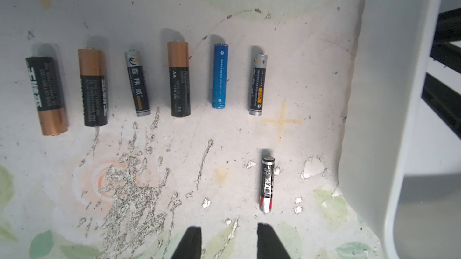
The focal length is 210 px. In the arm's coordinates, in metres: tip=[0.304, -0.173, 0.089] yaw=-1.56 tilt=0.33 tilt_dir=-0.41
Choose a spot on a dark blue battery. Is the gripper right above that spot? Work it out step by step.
Dark blue battery: pixel (220, 73)
Spot straight below the gripper: (217, 153)
Gap right in the image ≈ 0.002 m
Gap up in the image ≈ 0.059 m
Image right, in the arm's axes = (cos(yaw), sin(yaw)) = (cos(-1.56), sin(-1.56)) = (0.011, -1.000)
Image up, in the arm's axes = (-sin(yaw), cos(yaw)) = (1.000, 0.011)
Move = gap right · image right + gap up · image up = 0.002 · (0.011, -1.000) + 0.059 · (1.000, 0.011) = (0.059, -0.001) m
Target = tip + move = (0.304, -0.173) + (0.059, -0.001) = (0.363, -0.174) m
Length of the move = √(0.059² + (-0.001)²) = 0.059 m
Lined up (within 0.02 m)? 0.059 ≥ 0.02, so no
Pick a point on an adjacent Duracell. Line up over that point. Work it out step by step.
Adjacent Duracell: pixel (90, 56)
Spot straight below the gripper: (217, 153)
Gap right in the image ≈ -0.081 m
Gap up in the image ≈ 0.071 m
Image right, in the arm's axes = (cos(yaw), sin(yaw)) = (cos(-1.56), sin(-1.56)) = (0.011, -1.000)
Image up, in the arm's axes = (-sin(yaw), cos(yaw)) = (1.000, 0.011)
Move = gap right · image right + gap up · image up = -0.081 · (0.011, -1.000) + 0.071 · (1.000, 0.011) = (0.070, 0.082) m
Target = tip + move = (0.304, -0.173) + (0.070, 0.082) = (0.374, -0.091) m
Length of the move = √(0.070² + 0.082²) = 0.108 m
Already lined up (within 0.02 m)? 0.108 ≥ 0.02, so no
